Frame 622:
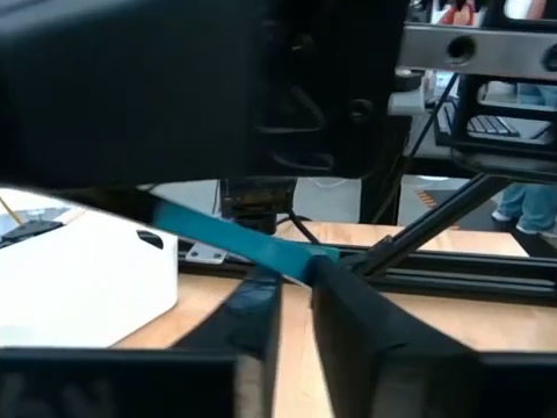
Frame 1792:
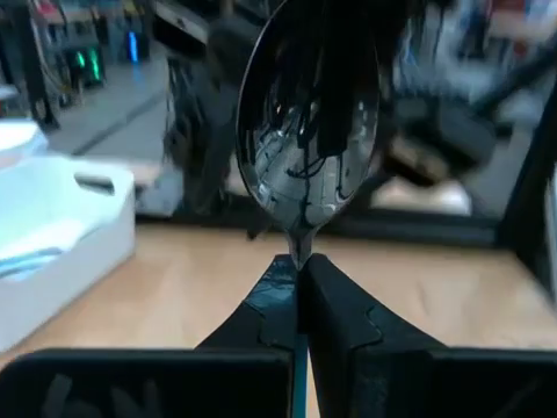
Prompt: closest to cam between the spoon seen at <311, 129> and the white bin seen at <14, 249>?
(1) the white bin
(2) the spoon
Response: 2

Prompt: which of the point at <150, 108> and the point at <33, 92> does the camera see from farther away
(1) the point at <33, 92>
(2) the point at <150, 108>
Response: 2

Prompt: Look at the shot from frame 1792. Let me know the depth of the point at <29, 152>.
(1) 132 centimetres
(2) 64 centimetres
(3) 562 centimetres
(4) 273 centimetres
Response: 1

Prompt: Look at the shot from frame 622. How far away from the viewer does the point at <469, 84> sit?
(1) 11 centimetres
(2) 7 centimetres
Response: 1

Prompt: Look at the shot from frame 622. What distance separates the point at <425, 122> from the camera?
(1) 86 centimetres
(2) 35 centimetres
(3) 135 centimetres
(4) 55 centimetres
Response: 1

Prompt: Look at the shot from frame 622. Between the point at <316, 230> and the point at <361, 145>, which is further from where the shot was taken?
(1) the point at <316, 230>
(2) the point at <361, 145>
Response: 1

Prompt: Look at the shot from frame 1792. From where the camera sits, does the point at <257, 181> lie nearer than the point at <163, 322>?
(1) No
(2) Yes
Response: 2

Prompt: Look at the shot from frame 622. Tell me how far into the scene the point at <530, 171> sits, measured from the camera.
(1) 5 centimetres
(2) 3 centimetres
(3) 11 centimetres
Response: 3

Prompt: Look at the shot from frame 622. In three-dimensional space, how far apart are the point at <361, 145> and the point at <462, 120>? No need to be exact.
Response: 4 centimetres

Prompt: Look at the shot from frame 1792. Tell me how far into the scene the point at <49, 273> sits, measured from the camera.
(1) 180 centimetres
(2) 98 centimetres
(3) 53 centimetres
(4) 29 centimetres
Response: 4

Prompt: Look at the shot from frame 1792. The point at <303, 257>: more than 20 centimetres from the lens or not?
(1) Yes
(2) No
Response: 2

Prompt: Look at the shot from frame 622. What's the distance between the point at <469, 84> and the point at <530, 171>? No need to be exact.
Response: 3 centimetres

